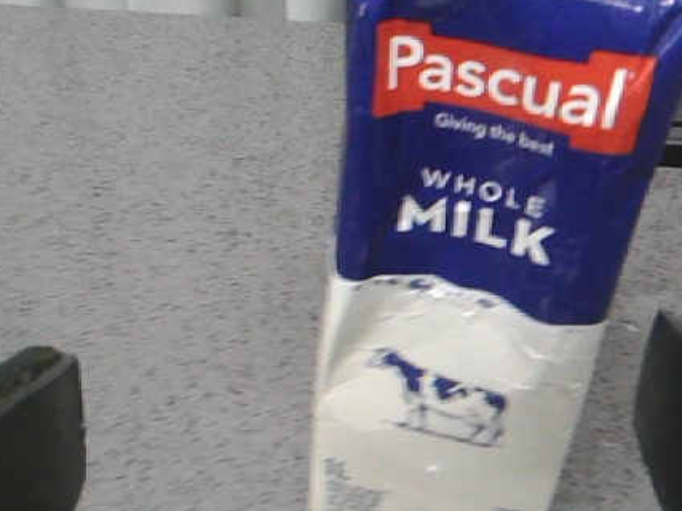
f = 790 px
How far does the hand need to go straight ahead to be even with the milk near <487, 209> in cm?

Estimated 6.8 cm.

Determine the lateral and vertical displacement of the end effector required to align it with the milk near <487, 209> in the tool frame. Use cm.

Needs 3.0 cm right and 1.2 cm up to point at the milk near <487, 209>.

